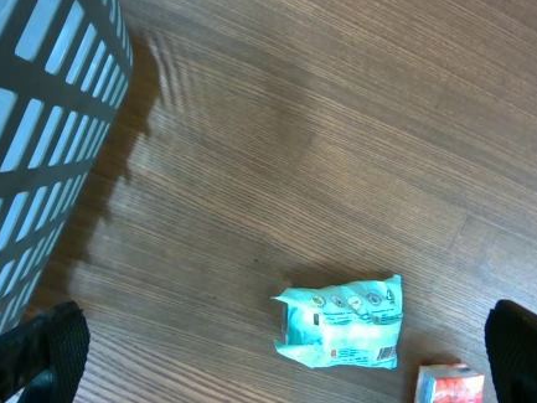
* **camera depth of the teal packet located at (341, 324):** 12.4 in.
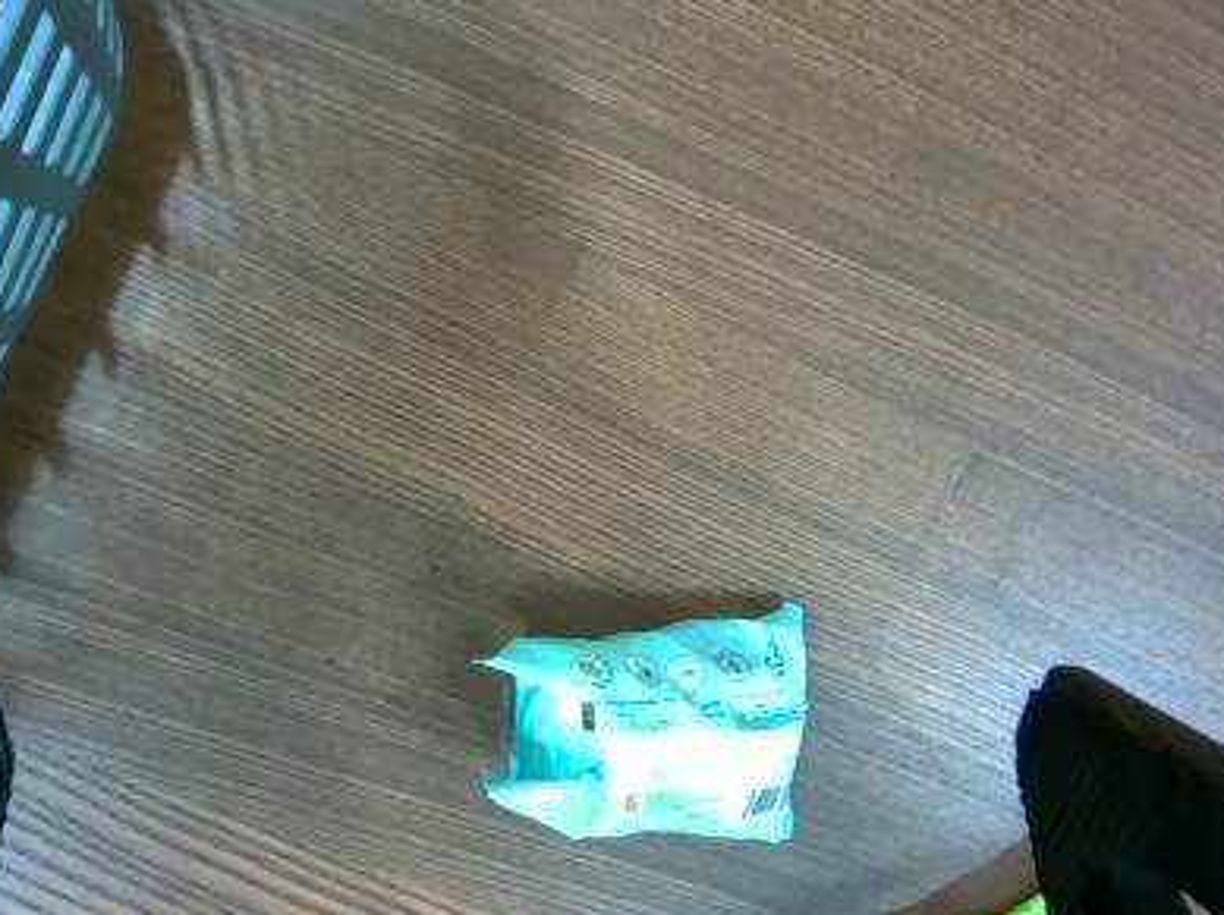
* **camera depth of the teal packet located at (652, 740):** 12.2 in.
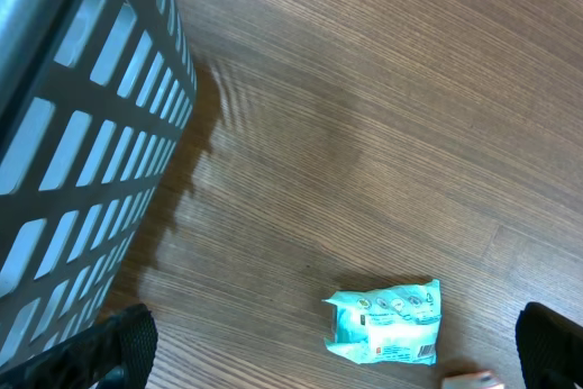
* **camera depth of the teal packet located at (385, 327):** 12.4 in.
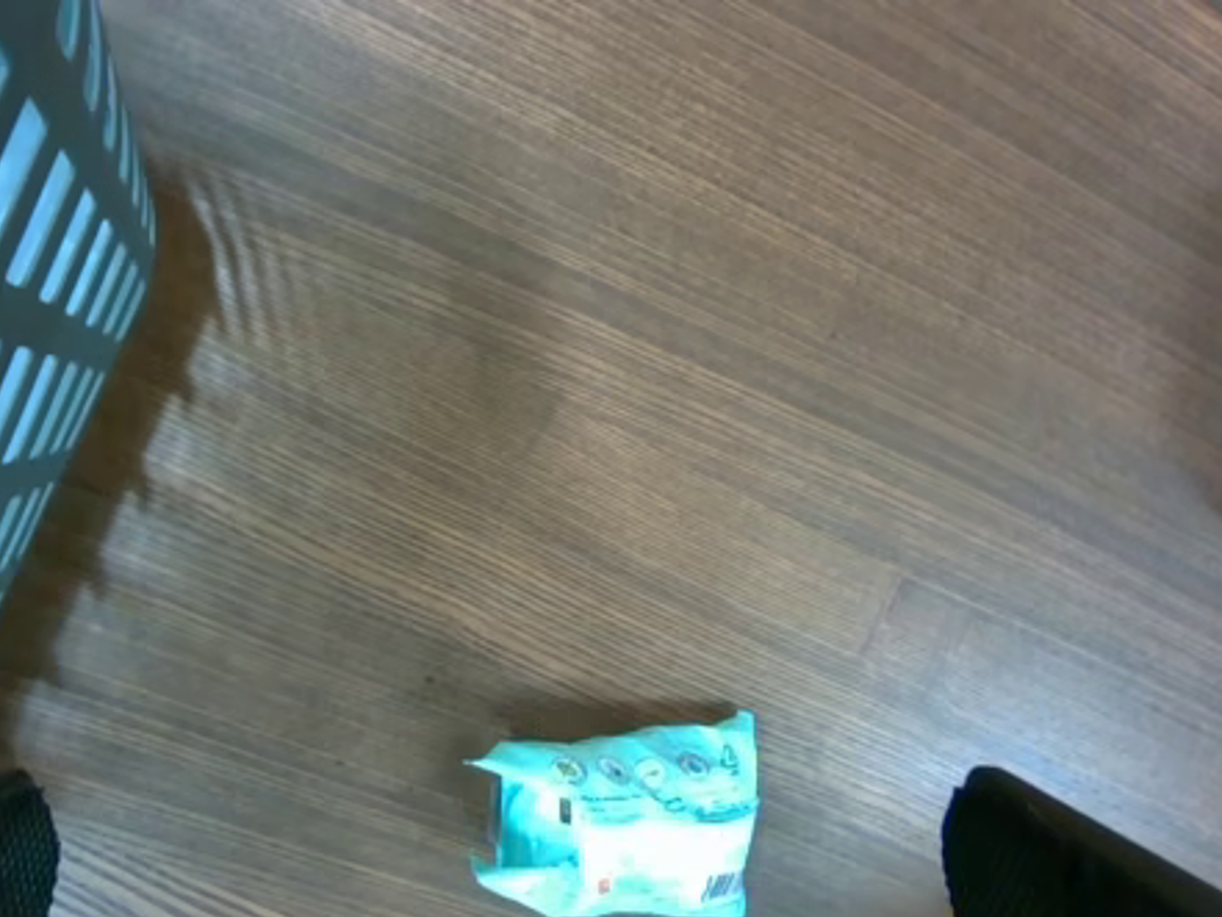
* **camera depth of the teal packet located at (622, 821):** 12.3 in.
